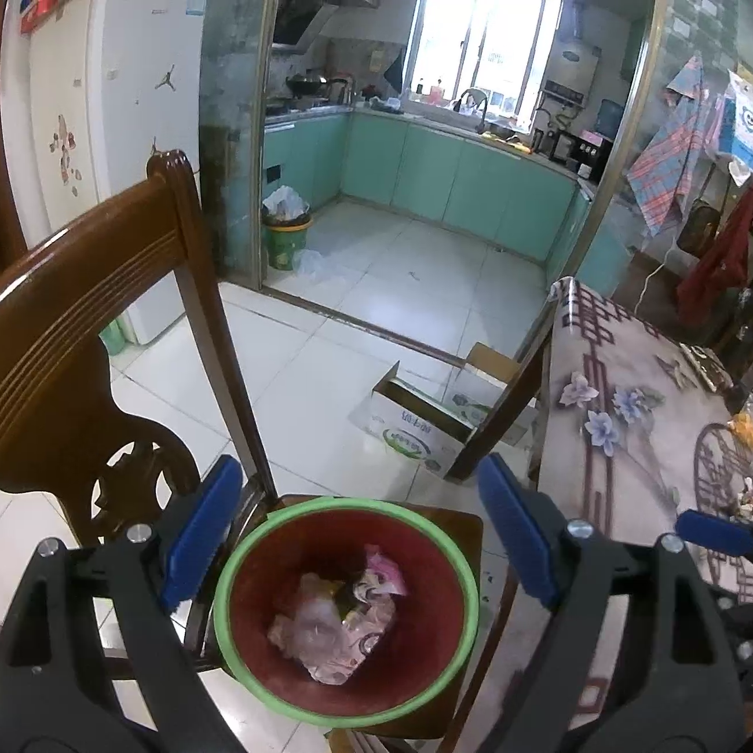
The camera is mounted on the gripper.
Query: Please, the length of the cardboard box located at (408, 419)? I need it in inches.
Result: 13.1 inches
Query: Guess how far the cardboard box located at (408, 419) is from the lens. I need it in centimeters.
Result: 106.1 centimeters
